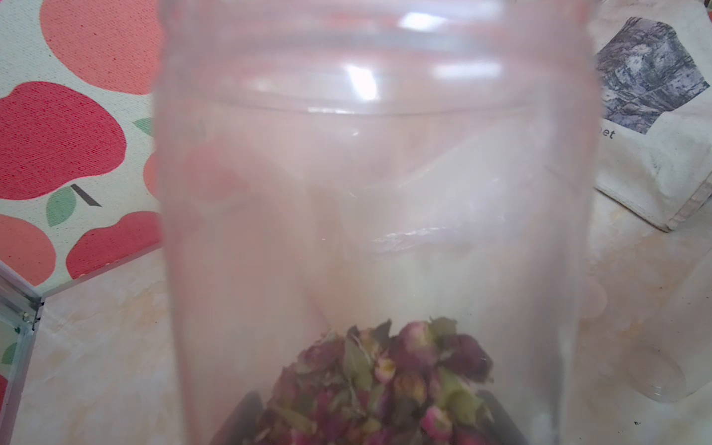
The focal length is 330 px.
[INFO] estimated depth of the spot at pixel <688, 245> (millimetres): 403
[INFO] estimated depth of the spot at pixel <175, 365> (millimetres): 409
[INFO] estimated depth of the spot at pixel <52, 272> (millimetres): 553
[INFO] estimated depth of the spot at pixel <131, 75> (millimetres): 462
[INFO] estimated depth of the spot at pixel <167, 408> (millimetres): 380
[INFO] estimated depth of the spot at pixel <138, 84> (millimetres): 471
